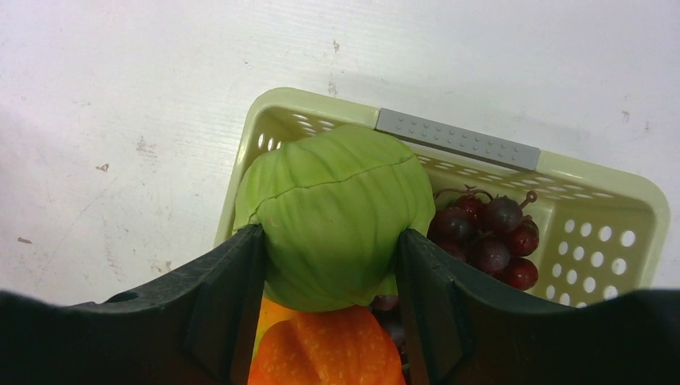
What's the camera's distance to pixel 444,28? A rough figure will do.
The camera is 25 cm from pixel 444,28.
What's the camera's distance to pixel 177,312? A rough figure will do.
The camera is 6 cm from pixel 177,312.
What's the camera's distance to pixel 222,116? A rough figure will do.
The camera is 27 cm from pixel 222,116.
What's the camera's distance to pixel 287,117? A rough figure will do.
The camera is 19 cm from pixel 287,117.
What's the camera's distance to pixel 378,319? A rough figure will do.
The camera is 20 cm from pixel 378,319.
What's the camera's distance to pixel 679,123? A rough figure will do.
The camera is 24 cm from pixel 679,123.
